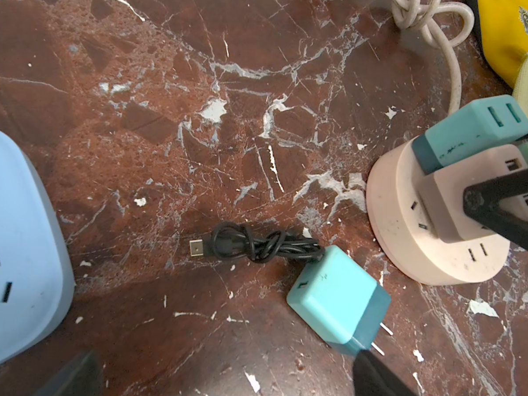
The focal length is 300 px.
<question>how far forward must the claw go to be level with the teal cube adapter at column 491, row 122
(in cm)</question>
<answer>10.3 centimetres.</answer>
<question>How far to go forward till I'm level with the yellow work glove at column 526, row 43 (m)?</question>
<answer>0.266 metres.</answer>
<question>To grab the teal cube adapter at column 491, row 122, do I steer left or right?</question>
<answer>Right.</answer>
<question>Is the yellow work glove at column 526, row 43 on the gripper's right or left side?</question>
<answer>Right.</answer>
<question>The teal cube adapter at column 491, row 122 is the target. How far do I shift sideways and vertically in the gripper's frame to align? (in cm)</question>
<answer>14.8 centimetres to the right, 5.0 centimetres up.</answer>
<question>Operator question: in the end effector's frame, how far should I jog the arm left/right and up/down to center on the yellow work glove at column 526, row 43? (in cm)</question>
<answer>30.0 centimetres to the right, 8.5 centimetres up.</answer>
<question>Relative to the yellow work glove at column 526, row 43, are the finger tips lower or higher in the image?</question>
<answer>Lower.</answer>
